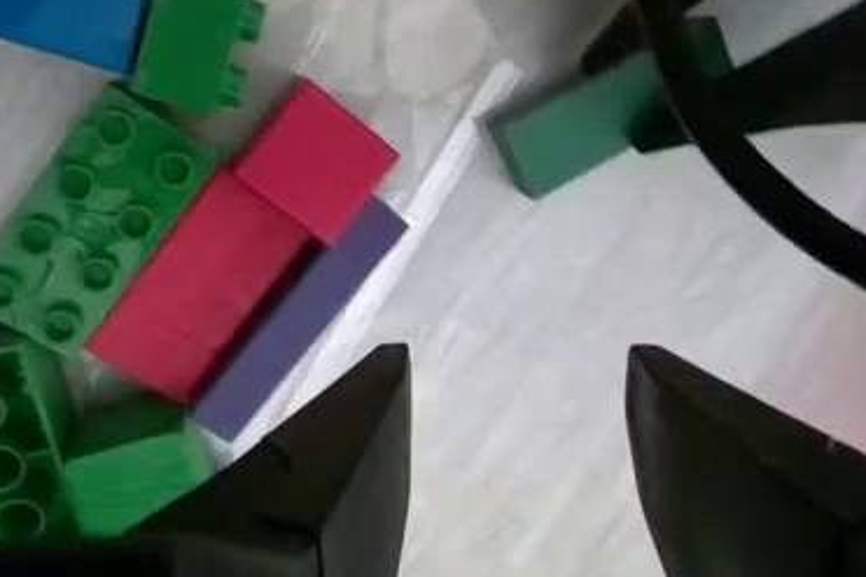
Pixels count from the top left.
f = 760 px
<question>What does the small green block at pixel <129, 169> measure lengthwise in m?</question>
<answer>Probably 0.063 metres.</answer>
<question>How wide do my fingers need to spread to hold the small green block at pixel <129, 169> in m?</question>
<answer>That'd be about 0.030 metres.</answer>
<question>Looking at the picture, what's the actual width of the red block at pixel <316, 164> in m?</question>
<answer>That'd be about 0.029 metres.</answer>
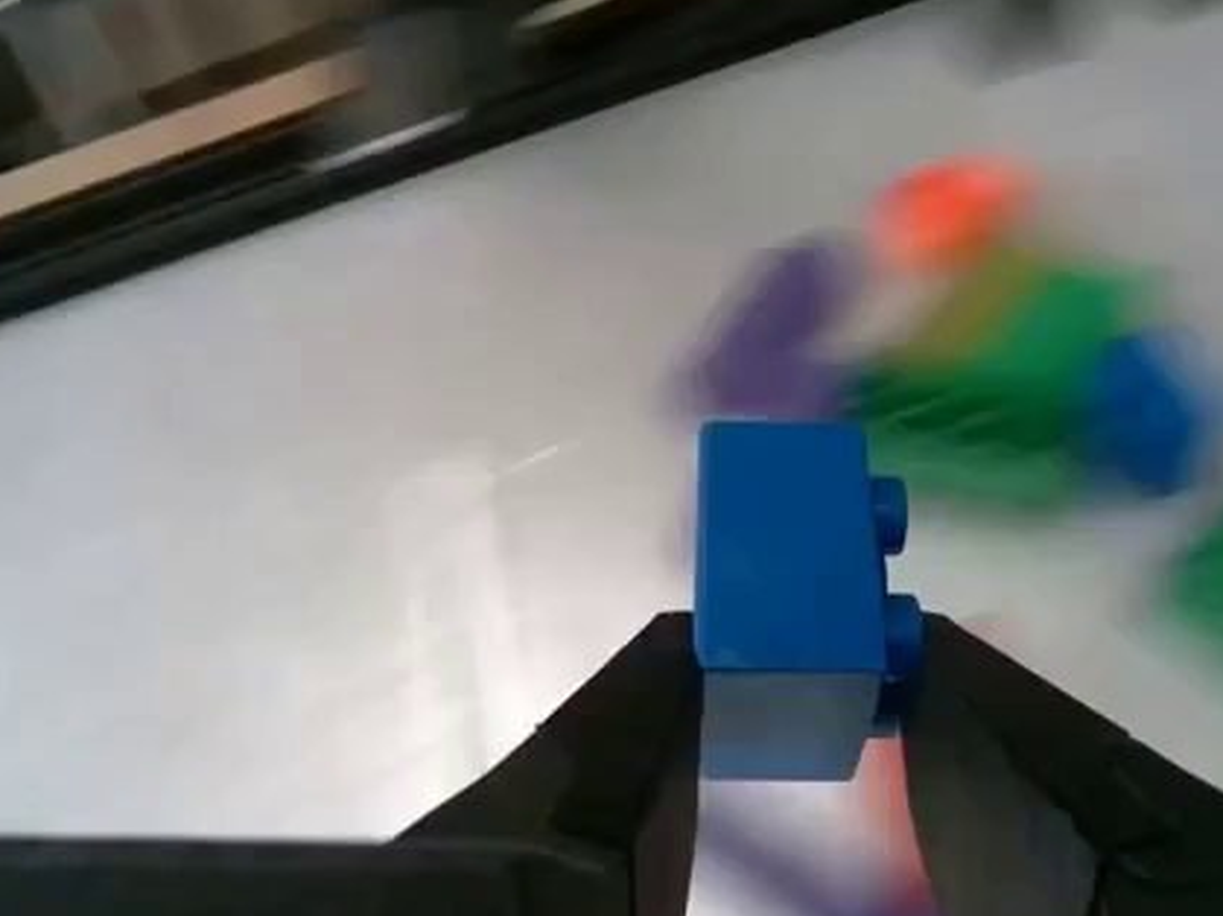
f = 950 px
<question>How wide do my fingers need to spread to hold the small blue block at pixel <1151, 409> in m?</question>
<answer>That'd be about 0.031 metres.</answer>
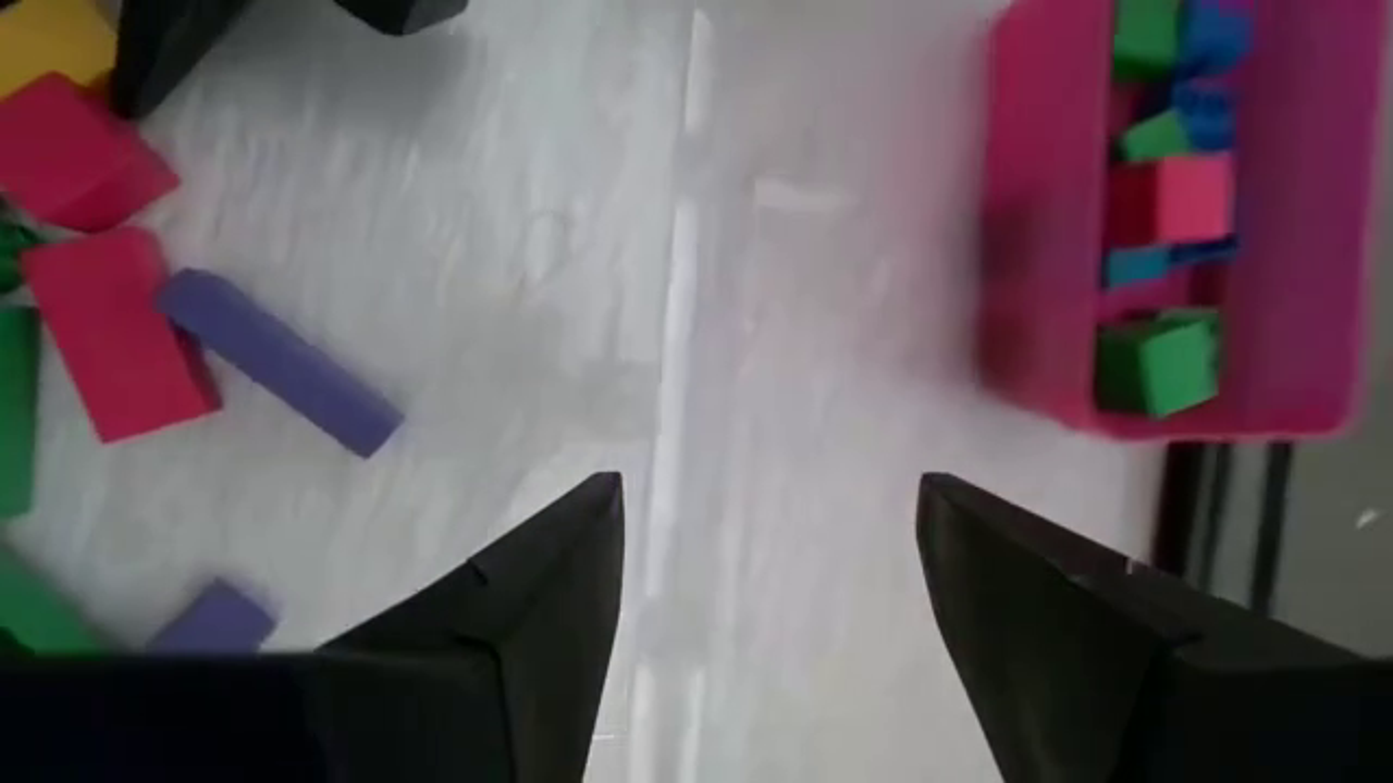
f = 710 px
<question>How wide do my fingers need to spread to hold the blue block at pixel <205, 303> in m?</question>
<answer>That'd be about 0.019 metres.</answer>
